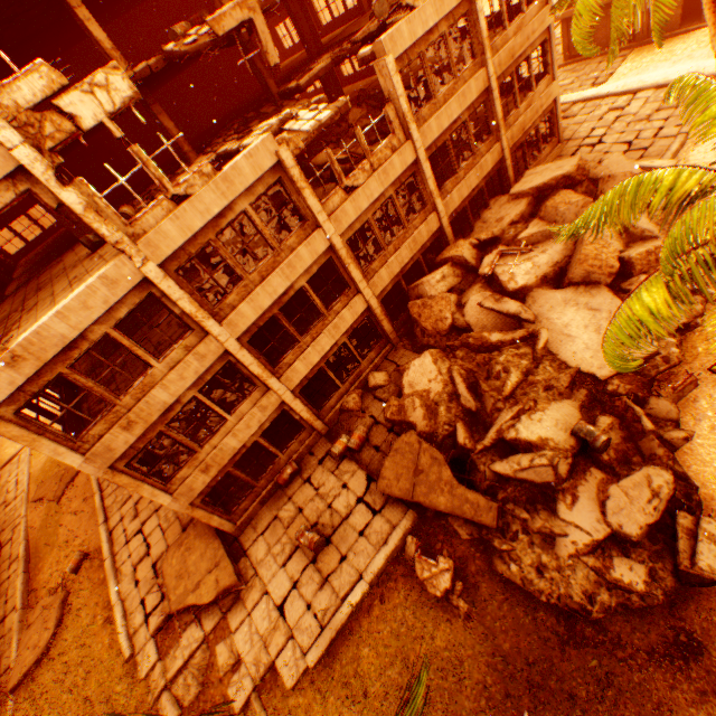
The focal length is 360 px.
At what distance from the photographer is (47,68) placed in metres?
7.18

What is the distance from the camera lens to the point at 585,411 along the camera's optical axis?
436 inches

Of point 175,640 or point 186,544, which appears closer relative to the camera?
point 175,640

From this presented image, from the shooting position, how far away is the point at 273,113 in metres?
16.2

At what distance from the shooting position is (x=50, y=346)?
27.7ft

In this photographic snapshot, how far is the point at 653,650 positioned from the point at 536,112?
20.8 m

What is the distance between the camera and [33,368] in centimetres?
837

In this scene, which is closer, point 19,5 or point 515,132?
point 19,5

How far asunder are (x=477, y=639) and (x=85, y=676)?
1389 centimetres

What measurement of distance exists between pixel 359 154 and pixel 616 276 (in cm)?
1072

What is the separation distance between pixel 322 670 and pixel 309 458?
6564 mm

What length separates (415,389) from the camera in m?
13.3

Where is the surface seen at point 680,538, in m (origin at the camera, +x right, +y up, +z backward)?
(7.09, -3.97, -7.86)

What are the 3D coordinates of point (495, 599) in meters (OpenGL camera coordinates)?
(3.65, -6.43, -9.55)

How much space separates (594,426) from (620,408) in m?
0.95

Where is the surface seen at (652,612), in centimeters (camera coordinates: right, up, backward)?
(674, -582, -818)

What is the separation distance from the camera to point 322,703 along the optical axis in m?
9.34

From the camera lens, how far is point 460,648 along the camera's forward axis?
355 inches

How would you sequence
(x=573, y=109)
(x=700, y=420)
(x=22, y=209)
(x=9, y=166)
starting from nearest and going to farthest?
(x=9, y=166), (x=700, y=420), (x=573, y=109), (x=22, y=209)

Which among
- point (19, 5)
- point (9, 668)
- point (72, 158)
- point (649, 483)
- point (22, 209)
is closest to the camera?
point (649, 483)

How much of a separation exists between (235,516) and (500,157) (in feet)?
63.4

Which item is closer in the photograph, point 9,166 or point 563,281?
point 9,166

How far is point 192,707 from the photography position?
36.8 feet
